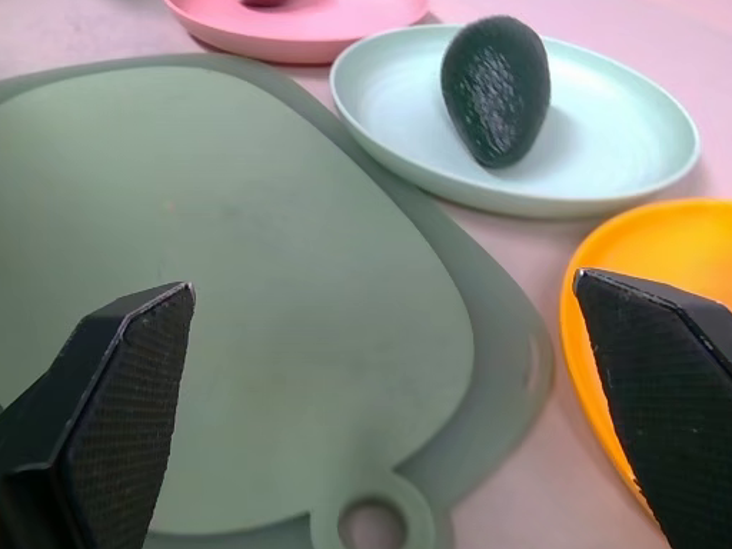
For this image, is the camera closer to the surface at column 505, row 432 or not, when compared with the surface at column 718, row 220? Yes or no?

yes

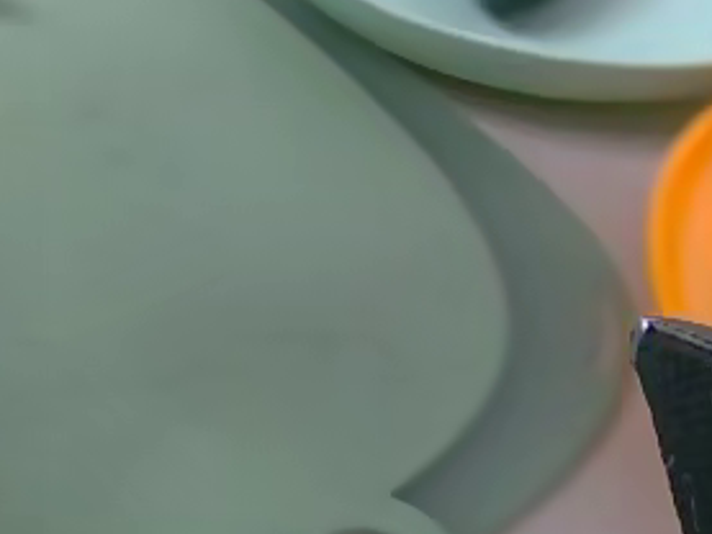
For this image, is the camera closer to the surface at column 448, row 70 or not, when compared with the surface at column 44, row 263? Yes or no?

no

